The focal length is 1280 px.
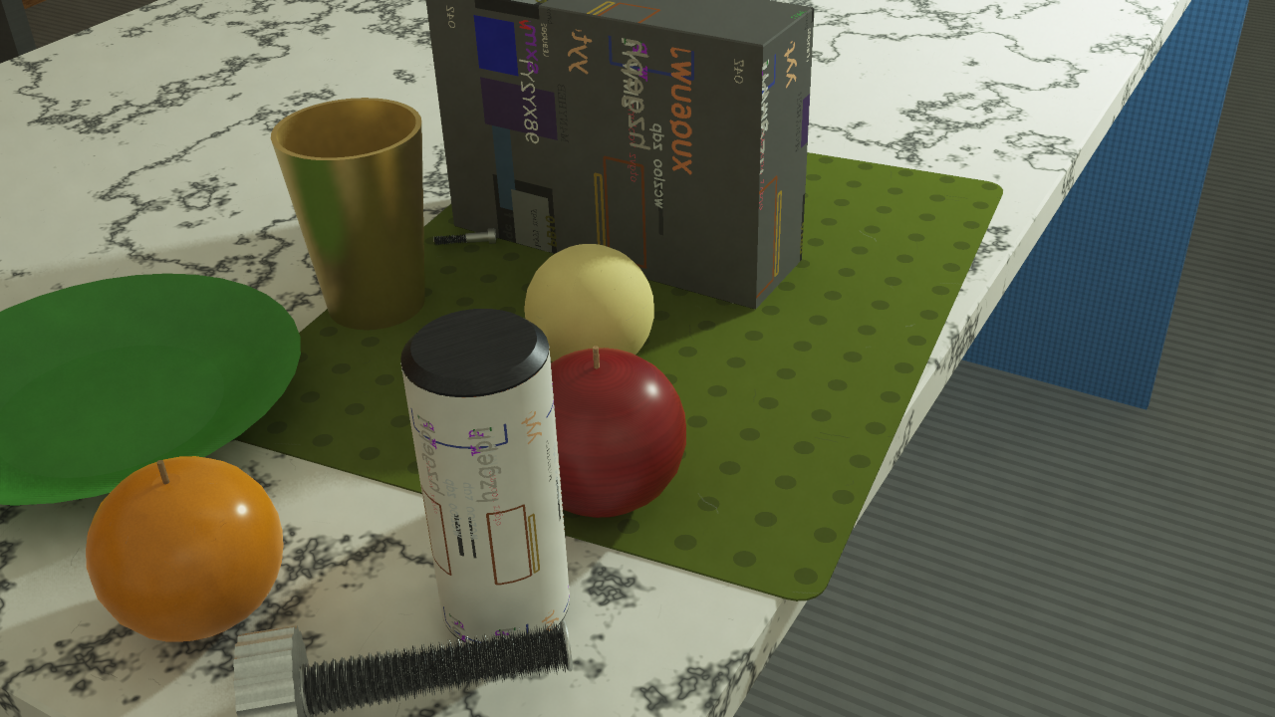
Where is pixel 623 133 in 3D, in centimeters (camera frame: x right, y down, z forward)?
(-0.8, -12.3, 69.8)

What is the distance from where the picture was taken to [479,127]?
2.462ft

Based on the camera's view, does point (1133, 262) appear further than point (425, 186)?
Yes

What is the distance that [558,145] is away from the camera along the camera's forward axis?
2.383 feet

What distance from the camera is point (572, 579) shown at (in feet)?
1.789

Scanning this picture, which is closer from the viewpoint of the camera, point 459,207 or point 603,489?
point 603,489

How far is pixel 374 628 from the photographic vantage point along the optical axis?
20.66 inches

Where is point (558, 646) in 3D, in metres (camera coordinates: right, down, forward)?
(-0.029, 0.107, 0.473)

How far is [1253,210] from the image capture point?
96.51 inches

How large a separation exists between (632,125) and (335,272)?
17.8 cm

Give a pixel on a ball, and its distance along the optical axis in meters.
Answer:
(591, 301), 0.624 meters

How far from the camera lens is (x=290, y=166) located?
25.59 inches

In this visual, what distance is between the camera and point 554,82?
70.4 centimetres

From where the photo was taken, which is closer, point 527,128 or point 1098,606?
point 527,128

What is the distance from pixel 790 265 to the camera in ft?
2.436

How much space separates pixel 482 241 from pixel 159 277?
0.187 metres

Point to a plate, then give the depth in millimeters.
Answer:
(132,378), 669 millimeters

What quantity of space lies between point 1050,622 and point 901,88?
34.79 inches

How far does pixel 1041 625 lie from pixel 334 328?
1.162m
